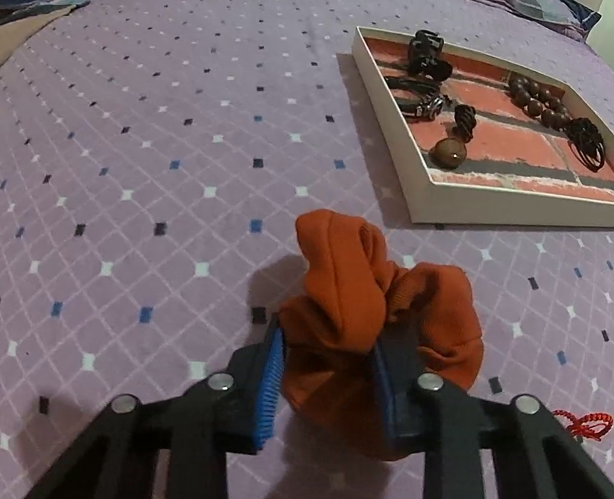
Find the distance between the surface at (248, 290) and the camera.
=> Its depth is about 15.3 cm.
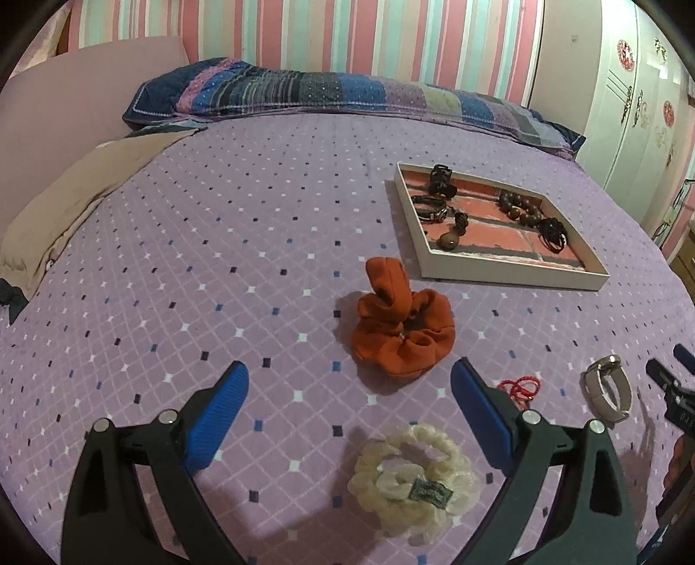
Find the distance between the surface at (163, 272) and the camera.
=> Its depth is about 25.2 cm.
